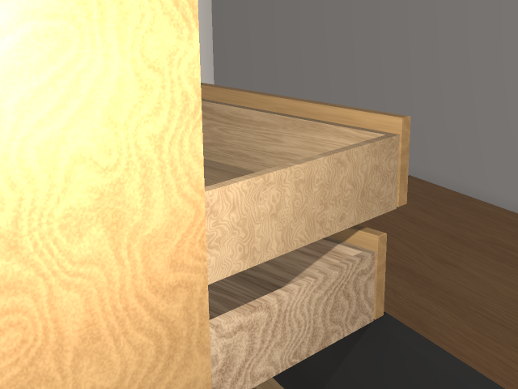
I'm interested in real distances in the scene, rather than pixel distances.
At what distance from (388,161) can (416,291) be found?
2107 millimetres

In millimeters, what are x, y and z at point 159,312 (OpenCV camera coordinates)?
(-57, 68, 441)

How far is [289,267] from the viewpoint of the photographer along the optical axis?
70.1cm

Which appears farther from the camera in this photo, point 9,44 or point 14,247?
point 14,247

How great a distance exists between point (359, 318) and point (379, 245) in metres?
0.063

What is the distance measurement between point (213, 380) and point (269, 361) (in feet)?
0.182

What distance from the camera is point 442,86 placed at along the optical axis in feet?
12.137

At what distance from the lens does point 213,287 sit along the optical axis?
71.7 centimetres

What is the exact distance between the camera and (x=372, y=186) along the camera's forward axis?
0.612m

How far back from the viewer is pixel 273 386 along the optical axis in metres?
0.759

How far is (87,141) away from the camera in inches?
15.07

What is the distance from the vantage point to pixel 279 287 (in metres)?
0.715

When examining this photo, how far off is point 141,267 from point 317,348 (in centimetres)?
22.6

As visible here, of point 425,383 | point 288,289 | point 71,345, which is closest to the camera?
point 71,345

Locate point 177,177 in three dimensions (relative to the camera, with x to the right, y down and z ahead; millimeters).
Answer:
(-46, -9, 430)

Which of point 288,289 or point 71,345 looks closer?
point 71,345

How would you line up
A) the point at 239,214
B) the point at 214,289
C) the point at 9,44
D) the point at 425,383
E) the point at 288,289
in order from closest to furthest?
the point at 9,44 → the point at 239,214 → the point at 288,289 → the point at 425,383 → the point at 214,289

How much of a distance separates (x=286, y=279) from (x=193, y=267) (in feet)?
0.867

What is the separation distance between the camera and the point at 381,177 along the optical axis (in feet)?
2.028

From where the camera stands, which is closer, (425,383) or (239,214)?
(239,214)

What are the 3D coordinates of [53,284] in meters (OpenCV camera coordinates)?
(-0.104, 0.046, 0.386)

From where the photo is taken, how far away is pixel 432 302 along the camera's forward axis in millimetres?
2561

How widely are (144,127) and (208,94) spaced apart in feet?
1.249
